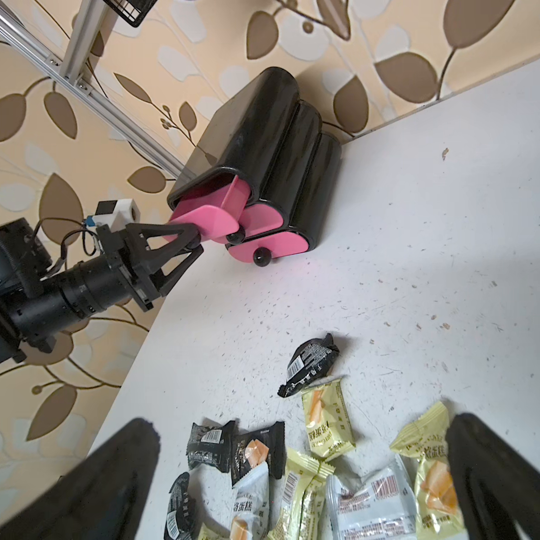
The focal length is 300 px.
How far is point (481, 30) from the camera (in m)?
0.390
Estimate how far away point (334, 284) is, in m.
0.406
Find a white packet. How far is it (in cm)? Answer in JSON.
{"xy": [251, 509], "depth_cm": 29.9}
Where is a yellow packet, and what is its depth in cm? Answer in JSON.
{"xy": [329, 428], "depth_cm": 29.2}
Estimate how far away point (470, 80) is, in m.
0.440
